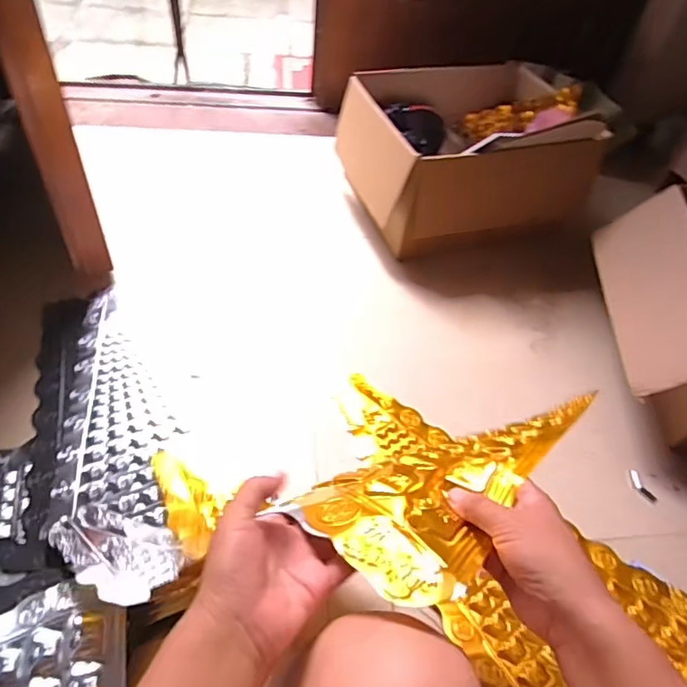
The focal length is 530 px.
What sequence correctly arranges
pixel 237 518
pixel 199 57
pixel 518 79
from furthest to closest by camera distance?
pixel 199 57
pixel 518 79
pixel 237 518

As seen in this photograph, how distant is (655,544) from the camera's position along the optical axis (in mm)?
943

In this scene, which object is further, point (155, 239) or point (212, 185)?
point (212, 185)

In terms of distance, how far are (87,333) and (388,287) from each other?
670mm

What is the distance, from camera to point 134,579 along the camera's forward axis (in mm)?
666

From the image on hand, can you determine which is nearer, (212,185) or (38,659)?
(38,659)

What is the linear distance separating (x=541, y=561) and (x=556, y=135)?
3.513 ft

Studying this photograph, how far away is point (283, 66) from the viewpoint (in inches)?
92.97

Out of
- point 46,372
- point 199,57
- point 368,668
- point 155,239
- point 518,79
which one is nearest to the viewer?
point 368,668

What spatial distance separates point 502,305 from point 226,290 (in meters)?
0.656

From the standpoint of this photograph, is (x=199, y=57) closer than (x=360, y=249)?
No

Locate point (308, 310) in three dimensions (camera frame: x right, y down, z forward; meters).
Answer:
(-0.079, -0.075, 1.221)

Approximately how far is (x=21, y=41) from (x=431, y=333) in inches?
35.57

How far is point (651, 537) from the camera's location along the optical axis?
949 mm

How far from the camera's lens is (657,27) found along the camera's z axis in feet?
5.562

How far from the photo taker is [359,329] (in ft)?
3.930

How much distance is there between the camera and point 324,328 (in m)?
1.189

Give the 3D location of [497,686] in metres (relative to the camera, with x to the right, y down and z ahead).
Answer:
(0.203, 0.451, 0.700)

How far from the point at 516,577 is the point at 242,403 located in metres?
0.699

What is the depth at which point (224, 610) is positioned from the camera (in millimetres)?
313

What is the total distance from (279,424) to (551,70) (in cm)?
148.2

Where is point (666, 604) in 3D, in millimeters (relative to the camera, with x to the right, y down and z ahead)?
(491, 396, 809)

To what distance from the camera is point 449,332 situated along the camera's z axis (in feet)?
3.939
